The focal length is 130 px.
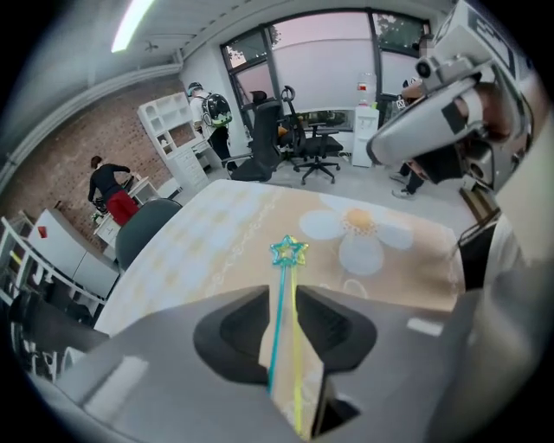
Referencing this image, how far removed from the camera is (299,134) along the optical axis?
1.342 metres

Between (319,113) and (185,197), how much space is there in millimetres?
2970

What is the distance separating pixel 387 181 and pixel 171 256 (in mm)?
2215

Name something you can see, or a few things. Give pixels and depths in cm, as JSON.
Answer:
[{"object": "star stick", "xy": [289, 252], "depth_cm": 16.9}]

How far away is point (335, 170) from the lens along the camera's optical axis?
1815 mm

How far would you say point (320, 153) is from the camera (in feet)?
4.386

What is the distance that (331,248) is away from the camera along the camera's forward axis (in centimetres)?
16.5

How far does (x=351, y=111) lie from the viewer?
1.686 m

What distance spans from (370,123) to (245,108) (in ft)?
7.721

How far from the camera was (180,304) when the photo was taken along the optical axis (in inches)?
5.50

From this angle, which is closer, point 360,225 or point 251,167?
point 360,225

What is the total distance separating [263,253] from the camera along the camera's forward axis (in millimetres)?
178

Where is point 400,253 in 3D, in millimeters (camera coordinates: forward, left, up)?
(137, -161, -43)

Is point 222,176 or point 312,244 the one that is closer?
point 312,244

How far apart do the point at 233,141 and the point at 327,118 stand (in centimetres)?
203.0

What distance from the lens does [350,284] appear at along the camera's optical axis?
0.428ft

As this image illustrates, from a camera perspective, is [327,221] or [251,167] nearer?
[327,221]

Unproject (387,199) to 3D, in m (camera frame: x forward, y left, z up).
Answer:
(1.275, -1.250, 0.254)
